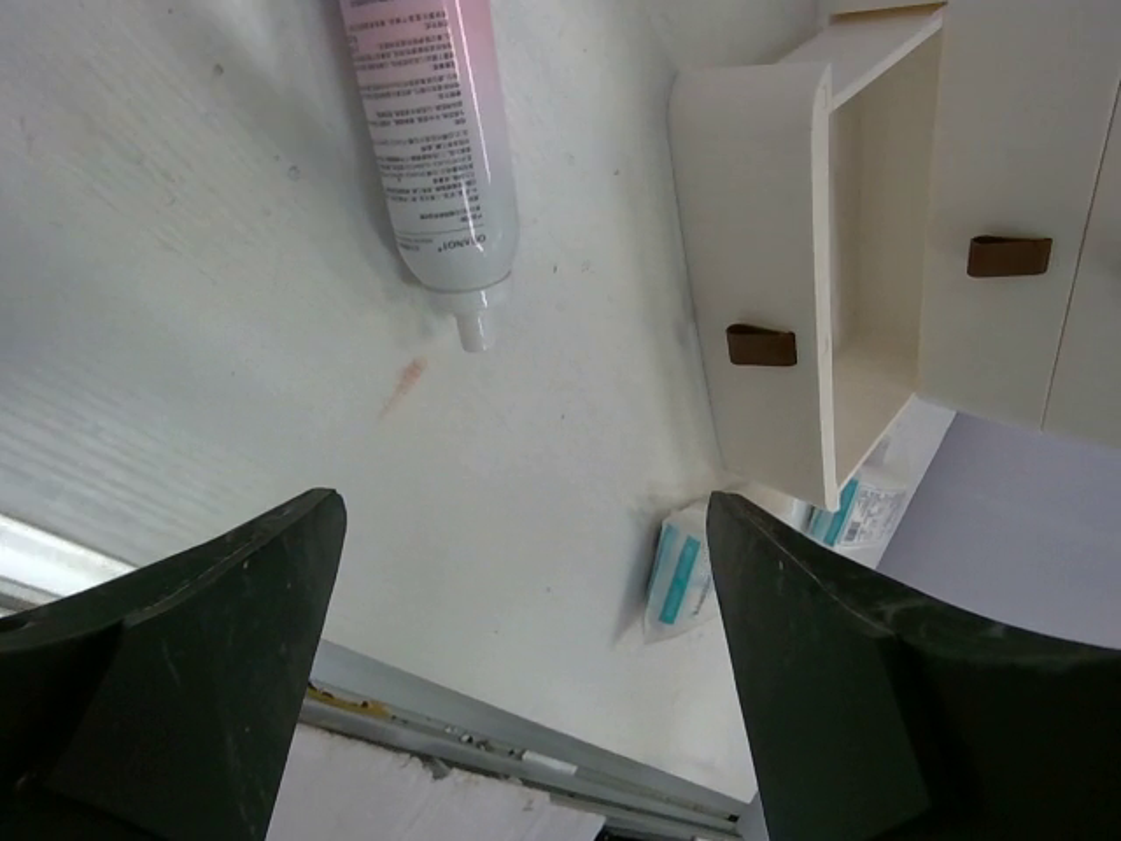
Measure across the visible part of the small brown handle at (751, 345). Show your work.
True size ≈ 3.6 cm
Endpoints: (727, 345), (796, 345)
Apparent size = 796 - 727 = 69 px
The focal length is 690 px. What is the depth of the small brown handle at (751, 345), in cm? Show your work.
Depth = focal length · true size / apparent size = 690 · 3.6 / 69 = 36.0 cm
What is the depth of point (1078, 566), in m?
0.76
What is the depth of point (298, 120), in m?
0.22
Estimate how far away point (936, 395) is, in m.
0.47
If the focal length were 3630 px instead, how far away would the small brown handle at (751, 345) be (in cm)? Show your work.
Depth = focal length · true size / apparent size = 3630 · 3.6 / 69 = 189.4 cm
